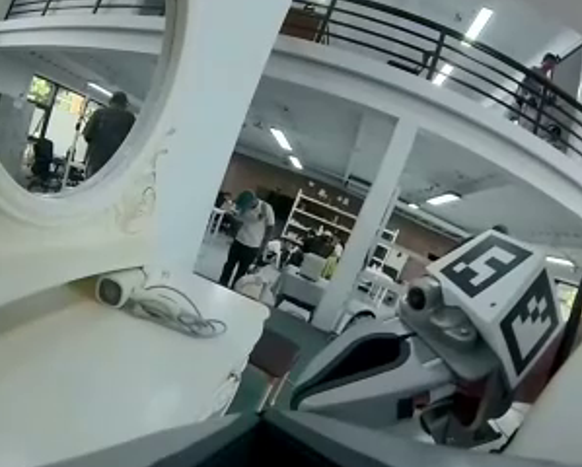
Prompt: How far would I have to move to get from the point at (x=390, y=16) to the hair dryer @ (x=113, y=290) in a straight line in metres?
Response: approx. 4.202 m

Prompt: How far would I have to move to get from the point at (x=265, y=32) to the point at (x=425, y=308) in a straight line in metres?
Response: approx. 1.365 m

Prompt: How far would I have to move to get from the point at (x=172, y=333) to the point at (x=146, y=139) in a straight line in metres?
Response: approx. 0.475 m

